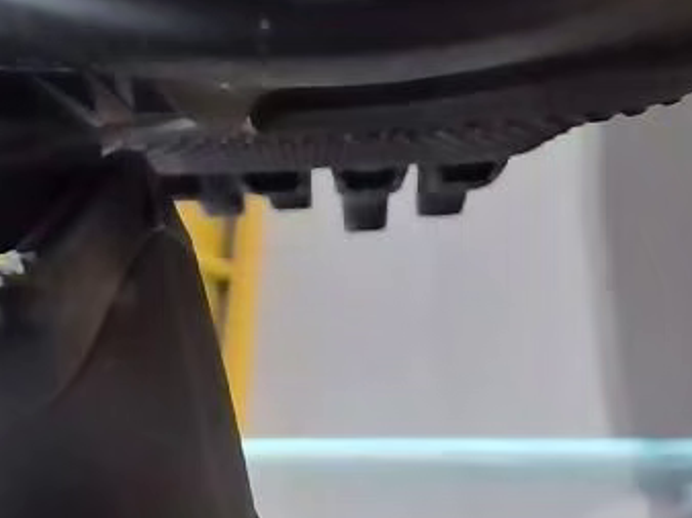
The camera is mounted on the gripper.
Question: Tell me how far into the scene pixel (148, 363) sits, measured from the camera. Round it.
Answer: 7 centimetres

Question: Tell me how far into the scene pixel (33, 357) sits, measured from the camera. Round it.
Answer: 6 centimetres

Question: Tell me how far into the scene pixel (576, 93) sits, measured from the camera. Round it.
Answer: 7 centimetres

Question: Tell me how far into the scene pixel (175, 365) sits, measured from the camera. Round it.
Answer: 7 centimetres

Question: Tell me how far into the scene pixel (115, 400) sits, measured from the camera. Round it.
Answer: 6 centimetres

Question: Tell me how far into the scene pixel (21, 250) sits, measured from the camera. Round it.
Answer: 6 centimetres

